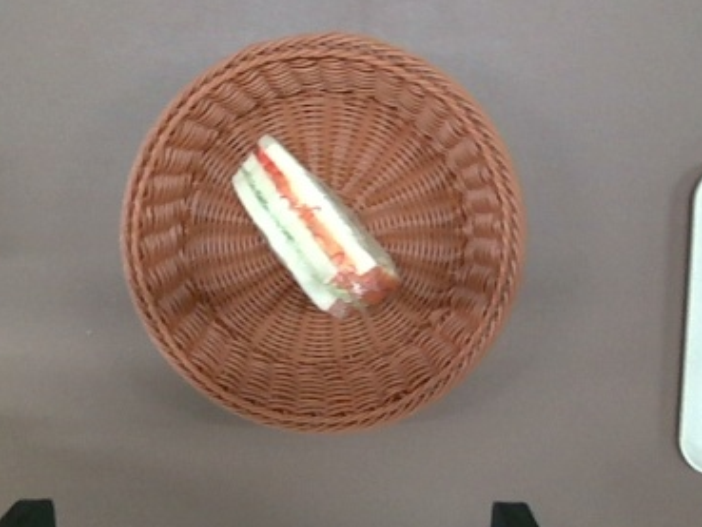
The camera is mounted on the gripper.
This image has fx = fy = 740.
Q: Please report the distance between the lens and the point at (103, 335).
[1] 24 inches
[2] 16 inches
A: 1
Q: Length of the straight line joining the point at (103, 335) and the point at (621, 183)?
[1] 17 inches
[2] 37 inches
[3] 170 inches
[4] 79 inches
A: 1
Q: Not the pixel distance, the real one: how far is the point at (221, 257) from the point at (389, 130)?
[1] 6 inches
[2] 3 inches
[3] 14 inches
A: 1
